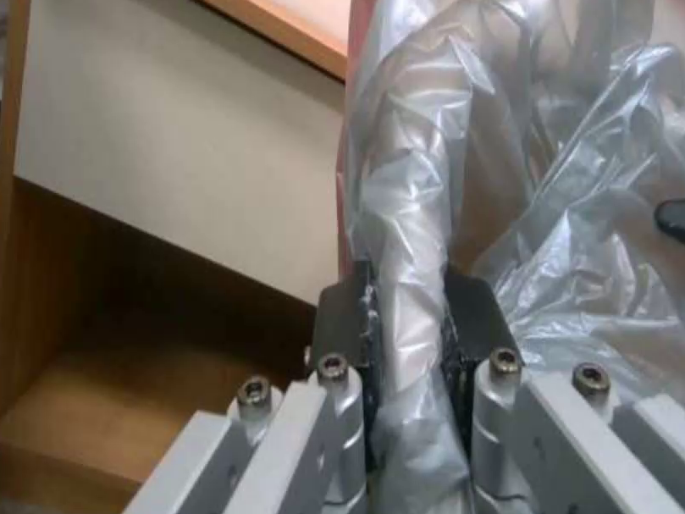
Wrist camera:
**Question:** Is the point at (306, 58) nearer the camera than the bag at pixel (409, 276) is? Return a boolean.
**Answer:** False

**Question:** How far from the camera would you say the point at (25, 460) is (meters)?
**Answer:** That's 0.424 m.

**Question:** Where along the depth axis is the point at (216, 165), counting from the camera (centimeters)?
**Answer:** Somewhere near 34.5 cm.

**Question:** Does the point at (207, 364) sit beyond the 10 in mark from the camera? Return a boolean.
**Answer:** True

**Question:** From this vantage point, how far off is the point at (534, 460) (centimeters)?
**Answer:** It's 8.0 cm away.

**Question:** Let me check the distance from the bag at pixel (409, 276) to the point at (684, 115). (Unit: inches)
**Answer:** Around 5.3 in, point to point.

